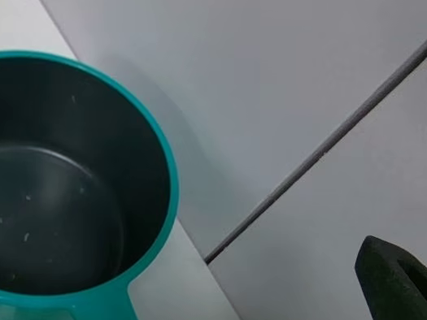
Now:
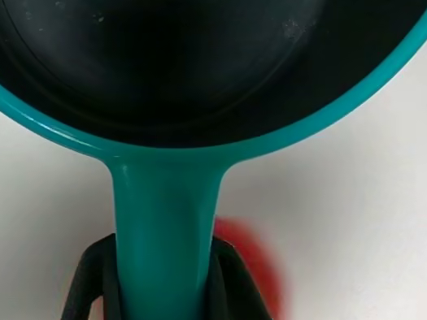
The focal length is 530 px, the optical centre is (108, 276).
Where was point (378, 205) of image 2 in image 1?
out of view
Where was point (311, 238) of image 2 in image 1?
out of view
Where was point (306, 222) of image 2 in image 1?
out of view
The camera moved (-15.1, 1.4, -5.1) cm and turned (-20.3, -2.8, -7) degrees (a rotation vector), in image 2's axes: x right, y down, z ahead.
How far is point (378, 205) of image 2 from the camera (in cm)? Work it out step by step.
In image 1: out of view, so can't triangulate
Depth ≈ 30.0 cm
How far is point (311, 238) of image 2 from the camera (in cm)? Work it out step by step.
In image 1: out of view, so can't triangulate
Depth ≈ 29.0 cm
